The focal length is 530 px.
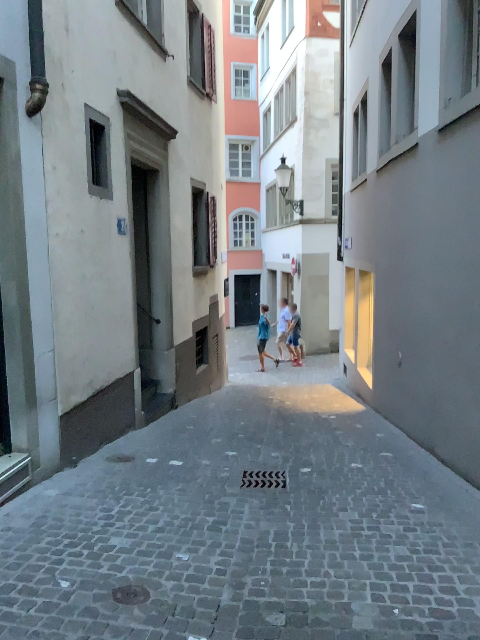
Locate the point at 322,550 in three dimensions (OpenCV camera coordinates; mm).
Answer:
(464, 1316, 2961)

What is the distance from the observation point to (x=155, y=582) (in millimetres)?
2588

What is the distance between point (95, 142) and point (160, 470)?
9.91 feet

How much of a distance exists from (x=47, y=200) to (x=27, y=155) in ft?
1.37

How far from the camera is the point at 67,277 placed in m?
4.35

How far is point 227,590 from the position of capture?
2.55 meters

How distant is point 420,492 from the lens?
390cm

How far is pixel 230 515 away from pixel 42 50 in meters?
3.42

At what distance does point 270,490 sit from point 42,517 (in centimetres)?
159

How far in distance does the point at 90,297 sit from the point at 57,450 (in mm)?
1417

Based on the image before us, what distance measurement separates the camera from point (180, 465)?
4.47m

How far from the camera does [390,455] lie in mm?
4836

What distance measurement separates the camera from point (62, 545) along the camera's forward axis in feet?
9.66

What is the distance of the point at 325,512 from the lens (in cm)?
351

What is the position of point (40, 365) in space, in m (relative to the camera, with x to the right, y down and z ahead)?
(-1.42, 0.37, 3.81)

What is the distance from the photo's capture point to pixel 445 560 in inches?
111

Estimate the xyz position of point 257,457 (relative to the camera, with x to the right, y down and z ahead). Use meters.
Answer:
(0.17, 1.30, 4.78)

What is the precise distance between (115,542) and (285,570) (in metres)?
0.97
